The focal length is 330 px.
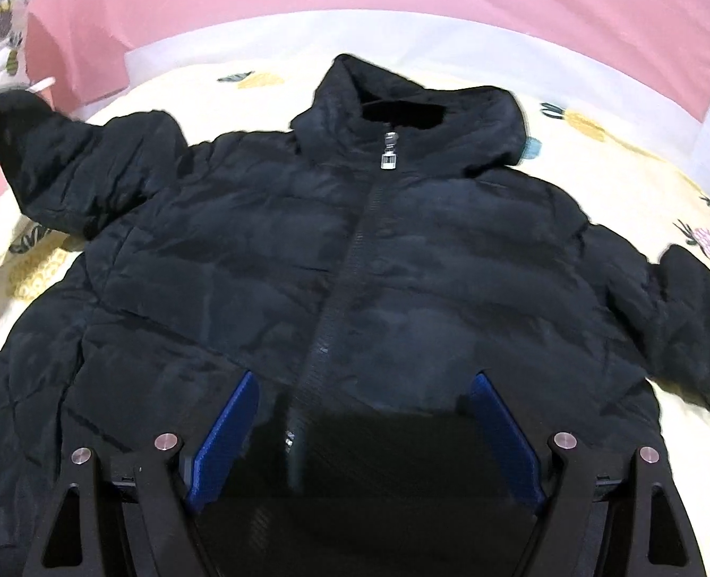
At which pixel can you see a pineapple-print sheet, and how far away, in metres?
[604,145], 0.502 metres

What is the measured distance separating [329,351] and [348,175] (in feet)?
0.606

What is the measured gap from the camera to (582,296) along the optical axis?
0.658 ft

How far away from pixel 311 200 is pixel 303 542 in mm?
234

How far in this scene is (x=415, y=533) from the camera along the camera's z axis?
0.345 ft

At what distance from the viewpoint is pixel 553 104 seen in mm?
560

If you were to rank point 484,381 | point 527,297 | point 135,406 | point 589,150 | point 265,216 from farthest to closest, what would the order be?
point 589,150
point 265,216
point 527,297
point 135,406
point 484,381

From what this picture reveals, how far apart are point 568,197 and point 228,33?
85.2 centimetres

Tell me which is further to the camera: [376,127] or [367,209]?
[376,127]

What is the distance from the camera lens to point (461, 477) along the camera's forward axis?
12.3 cm

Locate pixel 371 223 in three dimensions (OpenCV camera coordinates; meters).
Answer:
(0.013, -0.050, 0.249)

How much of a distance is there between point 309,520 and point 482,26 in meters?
0.806

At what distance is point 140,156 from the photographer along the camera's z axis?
0.248 metres

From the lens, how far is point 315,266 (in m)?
0.212

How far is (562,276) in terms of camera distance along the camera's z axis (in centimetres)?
21.1

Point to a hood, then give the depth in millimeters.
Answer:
[413, 108], 307 millimeters

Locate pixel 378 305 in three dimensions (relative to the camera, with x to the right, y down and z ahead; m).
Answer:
(0.014, 0.010, 0.192)

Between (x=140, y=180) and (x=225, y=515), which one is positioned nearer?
(x=225, y=515)

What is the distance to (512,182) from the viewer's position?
0.291 metres

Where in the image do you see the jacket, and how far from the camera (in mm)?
[365, 273], 211 mm
